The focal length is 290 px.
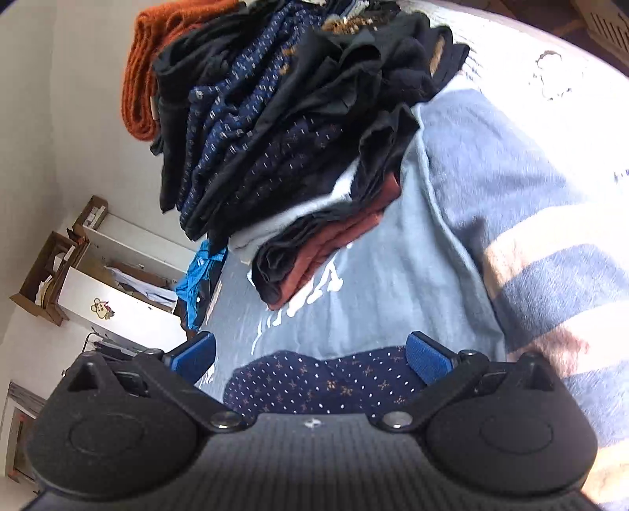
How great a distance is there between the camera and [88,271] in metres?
2.28

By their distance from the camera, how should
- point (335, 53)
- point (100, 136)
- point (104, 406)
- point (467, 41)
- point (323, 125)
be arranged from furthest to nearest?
1. point (100, 136)
2. point (467, 41)
3. point (323, 125)
4. point (335, 53)
5. point (104, 406)

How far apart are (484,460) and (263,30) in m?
0.35

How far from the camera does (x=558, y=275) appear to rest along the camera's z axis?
74mm

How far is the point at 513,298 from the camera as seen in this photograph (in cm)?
9.0

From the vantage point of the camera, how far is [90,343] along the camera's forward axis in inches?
84.36

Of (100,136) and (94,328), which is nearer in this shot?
(100,136)

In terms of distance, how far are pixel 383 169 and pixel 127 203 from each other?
293.9 centimetres

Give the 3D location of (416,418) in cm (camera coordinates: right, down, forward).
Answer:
(2.5, 3.7, 6.2)

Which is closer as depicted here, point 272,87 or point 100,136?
point 272,87

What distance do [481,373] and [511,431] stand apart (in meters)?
0.03

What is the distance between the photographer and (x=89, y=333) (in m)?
2.28

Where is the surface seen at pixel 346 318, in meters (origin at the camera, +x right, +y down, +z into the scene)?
(0.025, 0.039, 0.215)

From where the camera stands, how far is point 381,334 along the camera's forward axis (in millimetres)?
177

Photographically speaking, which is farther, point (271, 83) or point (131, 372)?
point (271, 83)

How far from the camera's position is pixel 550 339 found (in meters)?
0.07

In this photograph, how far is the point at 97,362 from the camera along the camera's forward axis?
7.4 cm

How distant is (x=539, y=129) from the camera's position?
5.05 inches

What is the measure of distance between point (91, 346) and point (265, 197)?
9.477 ft

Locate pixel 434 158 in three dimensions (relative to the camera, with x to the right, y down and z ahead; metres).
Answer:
(0.073, -0.063, 0.155)

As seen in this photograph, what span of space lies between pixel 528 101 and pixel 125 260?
3.05m

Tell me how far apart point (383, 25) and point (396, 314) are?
259 millimetres

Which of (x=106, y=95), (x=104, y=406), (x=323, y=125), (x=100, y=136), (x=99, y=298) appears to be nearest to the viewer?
(x=104, y=406)
